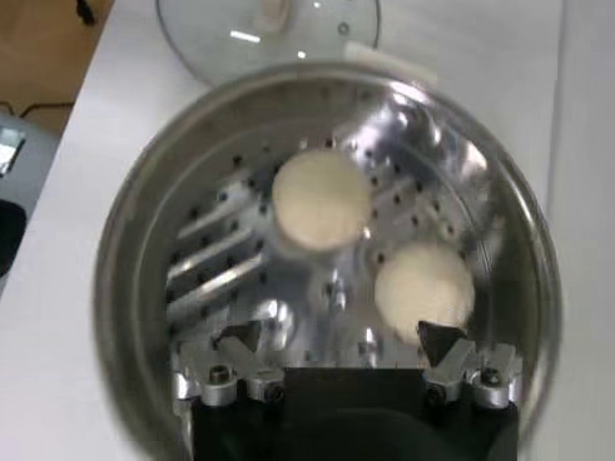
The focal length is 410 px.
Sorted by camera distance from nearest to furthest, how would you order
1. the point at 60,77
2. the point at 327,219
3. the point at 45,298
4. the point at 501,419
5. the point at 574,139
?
the point at 501,419 < the point at 327,219 < the point at 45,298 < the point at 574,139 < the point at 60,77

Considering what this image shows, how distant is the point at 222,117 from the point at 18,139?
2.894 ft

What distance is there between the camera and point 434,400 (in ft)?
0.478

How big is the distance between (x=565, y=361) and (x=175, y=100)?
0.570 meters

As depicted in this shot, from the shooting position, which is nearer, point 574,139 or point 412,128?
point 412,128

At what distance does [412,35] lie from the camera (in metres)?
0.553

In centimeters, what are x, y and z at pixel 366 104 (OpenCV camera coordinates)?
(4.6, -9.8, 31.9)

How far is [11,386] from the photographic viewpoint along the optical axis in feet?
1.318

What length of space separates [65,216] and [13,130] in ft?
2.177

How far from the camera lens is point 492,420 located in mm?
138

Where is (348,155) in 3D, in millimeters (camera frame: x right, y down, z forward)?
(35, -63, 345)

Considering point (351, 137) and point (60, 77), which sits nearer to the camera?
point (351, 137)

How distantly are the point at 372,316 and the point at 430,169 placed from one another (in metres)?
0.134

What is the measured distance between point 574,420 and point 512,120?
1.284 feet

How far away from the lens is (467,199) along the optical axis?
333 mm

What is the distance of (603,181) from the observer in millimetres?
558

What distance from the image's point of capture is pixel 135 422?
0.220m

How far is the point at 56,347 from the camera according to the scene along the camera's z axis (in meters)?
0.414

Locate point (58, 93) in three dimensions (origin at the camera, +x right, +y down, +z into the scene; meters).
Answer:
(-0.706, -0.389, 1.181)

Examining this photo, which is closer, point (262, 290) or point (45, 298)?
point (262, 290)

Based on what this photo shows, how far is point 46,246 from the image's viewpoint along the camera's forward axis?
0.430m

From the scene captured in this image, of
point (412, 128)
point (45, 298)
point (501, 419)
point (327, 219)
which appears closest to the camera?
point (501, 419)

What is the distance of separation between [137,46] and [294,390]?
475mm
